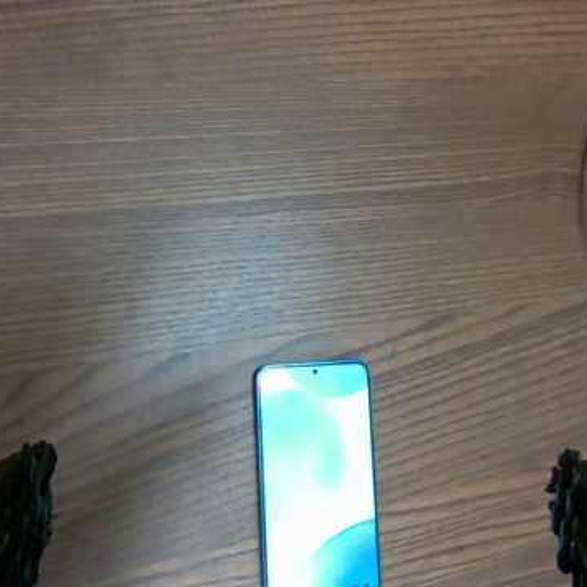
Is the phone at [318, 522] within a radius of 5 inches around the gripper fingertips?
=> No
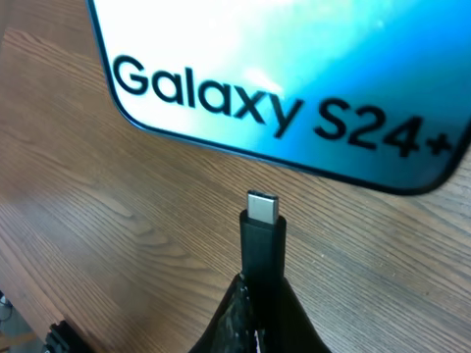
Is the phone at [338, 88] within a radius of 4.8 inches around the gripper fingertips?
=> Yes
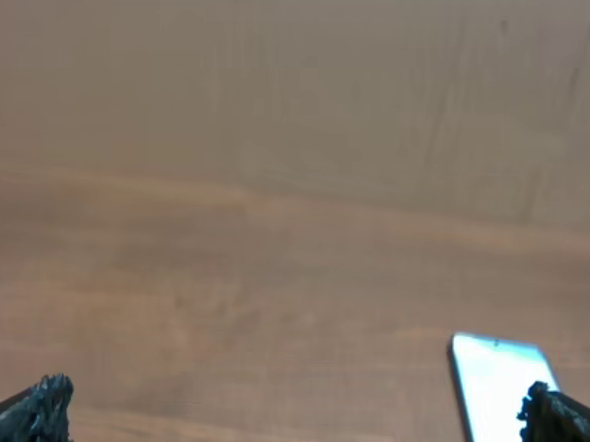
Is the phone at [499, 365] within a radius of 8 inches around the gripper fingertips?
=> No
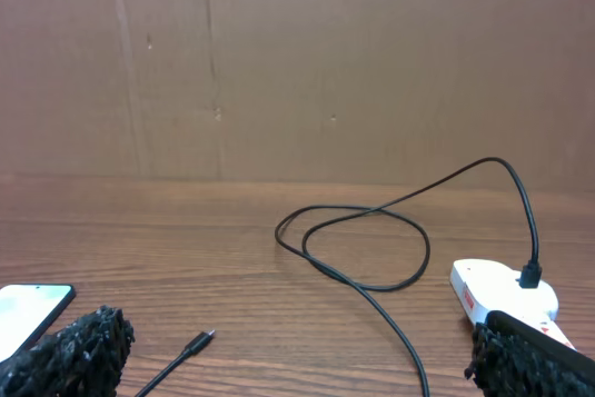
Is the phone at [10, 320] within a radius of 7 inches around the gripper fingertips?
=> No
